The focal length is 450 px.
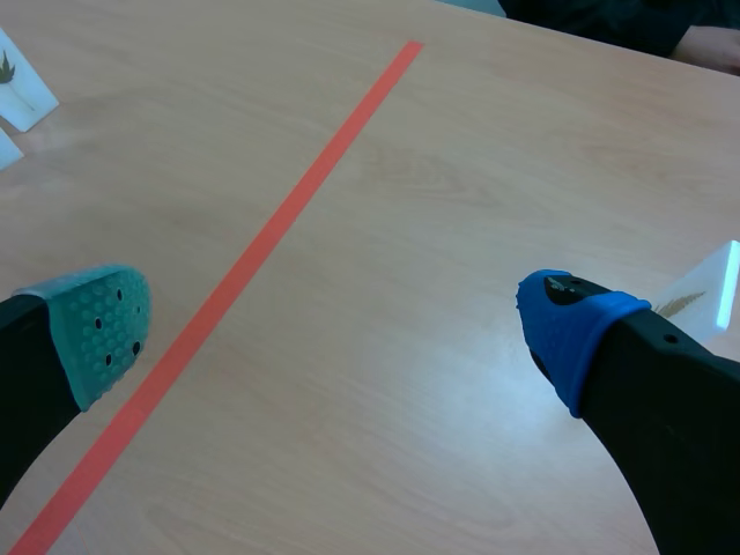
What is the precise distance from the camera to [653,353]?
0.238ft

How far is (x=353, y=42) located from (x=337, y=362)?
0.396m

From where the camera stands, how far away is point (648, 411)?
0.074 meters

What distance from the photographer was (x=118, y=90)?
19.10 inches

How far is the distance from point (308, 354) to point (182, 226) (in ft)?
0.548

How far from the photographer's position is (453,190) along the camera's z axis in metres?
0.421

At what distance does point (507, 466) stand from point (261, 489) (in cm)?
16.2

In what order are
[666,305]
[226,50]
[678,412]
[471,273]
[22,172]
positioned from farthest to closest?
[226,50], [22,172], [471,273], [666,305], [678,412]

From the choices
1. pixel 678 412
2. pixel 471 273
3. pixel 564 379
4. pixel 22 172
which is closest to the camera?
pixel 678 412

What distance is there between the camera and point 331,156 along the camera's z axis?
439mm

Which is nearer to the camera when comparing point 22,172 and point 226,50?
point 22,172

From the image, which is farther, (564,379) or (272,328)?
(272,328)

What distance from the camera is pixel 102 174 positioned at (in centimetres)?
42.4

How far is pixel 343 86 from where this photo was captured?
49.3 cm

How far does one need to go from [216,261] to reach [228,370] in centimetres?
9.7

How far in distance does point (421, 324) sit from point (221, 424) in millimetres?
161

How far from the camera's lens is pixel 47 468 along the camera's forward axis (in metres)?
0.292

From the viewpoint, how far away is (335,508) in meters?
0.286

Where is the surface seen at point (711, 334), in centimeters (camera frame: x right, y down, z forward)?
(17.0, 3.0, 22.7)

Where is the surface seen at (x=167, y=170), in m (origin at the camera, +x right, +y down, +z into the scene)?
(-0.200, -0.100, 0.427)

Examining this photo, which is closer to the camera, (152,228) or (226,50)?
(152,228)

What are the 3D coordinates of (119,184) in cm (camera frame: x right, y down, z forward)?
(-24.0, -8.5, 41.8)

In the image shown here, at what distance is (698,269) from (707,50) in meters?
0.519
